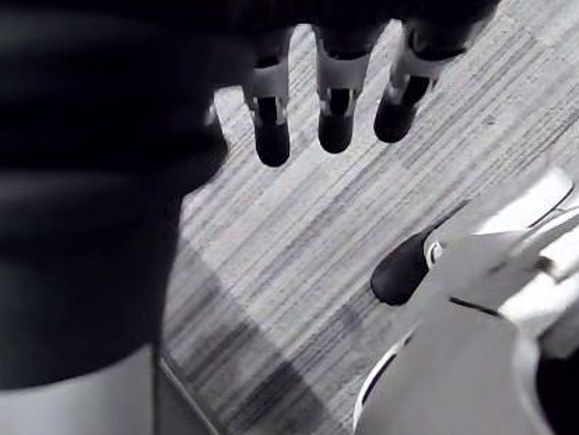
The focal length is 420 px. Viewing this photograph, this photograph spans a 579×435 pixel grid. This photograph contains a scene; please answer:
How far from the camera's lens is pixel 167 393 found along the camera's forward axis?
1.257 ft

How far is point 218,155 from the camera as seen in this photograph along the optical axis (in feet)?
0.225

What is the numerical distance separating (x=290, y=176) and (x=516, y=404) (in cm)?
57.7

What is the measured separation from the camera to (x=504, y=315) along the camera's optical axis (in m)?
0.137

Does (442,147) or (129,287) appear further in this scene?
(442,147)

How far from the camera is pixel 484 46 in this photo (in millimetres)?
618

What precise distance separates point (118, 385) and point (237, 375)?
2.108 feet

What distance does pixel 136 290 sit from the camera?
2.46 inches

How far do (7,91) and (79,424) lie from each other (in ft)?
0.173

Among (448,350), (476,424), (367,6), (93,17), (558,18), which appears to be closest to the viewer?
(93,17)

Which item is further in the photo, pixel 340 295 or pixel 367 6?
pixel 340 295

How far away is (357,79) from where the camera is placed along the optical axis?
5.75 inches

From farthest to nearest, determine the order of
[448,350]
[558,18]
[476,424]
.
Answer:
1. [558,18]
2. [448,350]
3. [476,424]

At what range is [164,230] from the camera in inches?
2.48

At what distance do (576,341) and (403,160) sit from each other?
1.750 ft

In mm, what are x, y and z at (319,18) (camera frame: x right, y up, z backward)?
(5, 33, -71)

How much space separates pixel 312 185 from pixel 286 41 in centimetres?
54.0

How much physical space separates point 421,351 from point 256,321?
0.532 meters

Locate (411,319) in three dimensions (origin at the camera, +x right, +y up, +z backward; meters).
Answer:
(0.062, -0.052, -0.215)

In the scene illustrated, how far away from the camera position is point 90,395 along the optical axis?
6.6cm

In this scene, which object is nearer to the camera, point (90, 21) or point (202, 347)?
point (90, 21)

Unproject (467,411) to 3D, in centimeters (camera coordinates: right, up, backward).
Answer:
(4.9, -5.4, -11.7)

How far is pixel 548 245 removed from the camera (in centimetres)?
15.2
